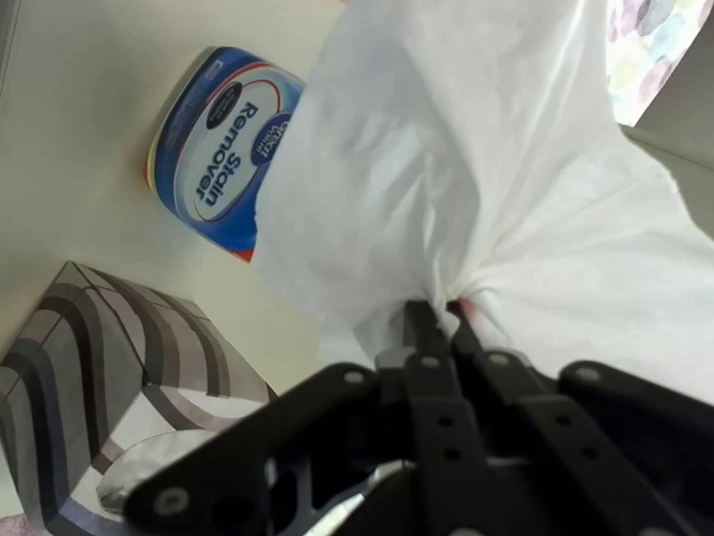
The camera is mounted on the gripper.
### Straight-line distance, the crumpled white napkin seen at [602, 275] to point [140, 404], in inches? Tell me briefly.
Roughly 9.0 in in a straight line.

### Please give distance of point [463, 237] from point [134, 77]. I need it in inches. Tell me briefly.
approx 10.4 in

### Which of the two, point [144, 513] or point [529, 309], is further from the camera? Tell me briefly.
Point [529, 309] is further.

